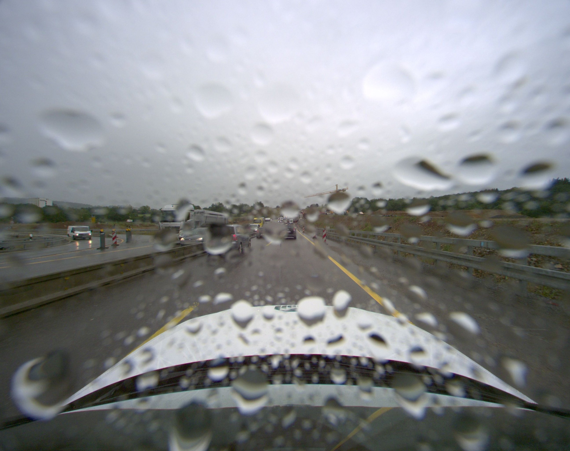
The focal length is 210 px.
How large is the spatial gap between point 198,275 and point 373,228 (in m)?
24.7

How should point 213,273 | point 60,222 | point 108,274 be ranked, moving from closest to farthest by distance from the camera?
point 108,274 < point 213,273 < point 60,222

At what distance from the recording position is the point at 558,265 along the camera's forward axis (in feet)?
24.8

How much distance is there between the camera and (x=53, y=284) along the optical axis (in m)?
4.40

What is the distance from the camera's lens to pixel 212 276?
10.1 meters

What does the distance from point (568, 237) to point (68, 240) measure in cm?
4827

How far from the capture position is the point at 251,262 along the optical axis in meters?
8.79

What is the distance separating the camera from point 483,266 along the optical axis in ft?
17.1

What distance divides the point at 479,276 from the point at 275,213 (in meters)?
17.5

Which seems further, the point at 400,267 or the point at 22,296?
the point at 400,267

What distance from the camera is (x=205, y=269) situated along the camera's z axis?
10.2m

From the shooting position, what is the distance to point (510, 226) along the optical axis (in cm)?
1236

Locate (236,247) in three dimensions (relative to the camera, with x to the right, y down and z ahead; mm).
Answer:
(-2604, 1145, 10692)

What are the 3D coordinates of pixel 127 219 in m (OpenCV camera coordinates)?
(-14.56, -0.47, 19.28)

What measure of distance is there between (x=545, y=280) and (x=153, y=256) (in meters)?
10.3

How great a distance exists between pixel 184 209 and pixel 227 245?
10.7m

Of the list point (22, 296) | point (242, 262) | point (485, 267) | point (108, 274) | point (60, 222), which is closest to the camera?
point (22, 296)

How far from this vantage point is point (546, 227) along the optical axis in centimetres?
1081

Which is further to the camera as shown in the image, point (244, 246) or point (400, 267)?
point (244, 246)

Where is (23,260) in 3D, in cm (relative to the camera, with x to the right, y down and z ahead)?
(-1325, 179, 1064)

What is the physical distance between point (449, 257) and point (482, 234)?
9740 mm

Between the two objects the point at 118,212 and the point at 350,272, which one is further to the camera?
the point at 118,212

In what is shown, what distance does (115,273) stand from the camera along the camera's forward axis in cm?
601
